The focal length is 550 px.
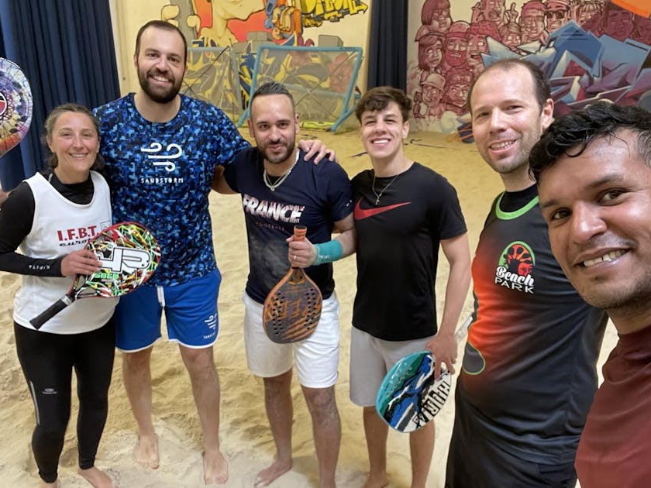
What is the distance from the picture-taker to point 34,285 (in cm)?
231

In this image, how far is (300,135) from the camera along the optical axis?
9837mm

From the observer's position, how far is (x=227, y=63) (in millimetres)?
10919

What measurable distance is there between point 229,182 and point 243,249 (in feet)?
9.46

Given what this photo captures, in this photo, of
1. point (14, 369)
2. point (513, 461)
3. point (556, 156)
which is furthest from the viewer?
point (14, 369)

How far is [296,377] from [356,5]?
8171 mm

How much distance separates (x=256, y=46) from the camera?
10681mm

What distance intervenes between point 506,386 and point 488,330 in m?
0.18

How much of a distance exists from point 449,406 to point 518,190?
2035 millimetres

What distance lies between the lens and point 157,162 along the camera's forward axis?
2.52 metres

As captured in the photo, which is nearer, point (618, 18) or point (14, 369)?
point (14, 369)

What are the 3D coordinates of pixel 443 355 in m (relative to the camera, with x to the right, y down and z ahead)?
(0.47, 0.44, 2.20)

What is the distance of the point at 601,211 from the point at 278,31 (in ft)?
34.4

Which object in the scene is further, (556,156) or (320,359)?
(320,359)

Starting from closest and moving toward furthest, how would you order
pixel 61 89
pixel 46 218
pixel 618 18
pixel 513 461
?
pixel 513 461, pixel 46 218, pixel 61 89, pixel 618 18

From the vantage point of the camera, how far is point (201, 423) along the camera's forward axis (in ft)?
9.82

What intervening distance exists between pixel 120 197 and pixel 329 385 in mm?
1307

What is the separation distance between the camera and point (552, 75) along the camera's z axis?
9235 millimetres

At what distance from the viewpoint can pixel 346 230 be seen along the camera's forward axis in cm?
247

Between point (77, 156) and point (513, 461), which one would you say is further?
point (77, 156)

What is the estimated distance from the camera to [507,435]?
174 cm

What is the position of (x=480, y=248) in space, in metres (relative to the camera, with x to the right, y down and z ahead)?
(0.51, 0.01, 1.84)

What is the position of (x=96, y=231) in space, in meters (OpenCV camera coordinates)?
(-0.99, -0.05, 2.37)
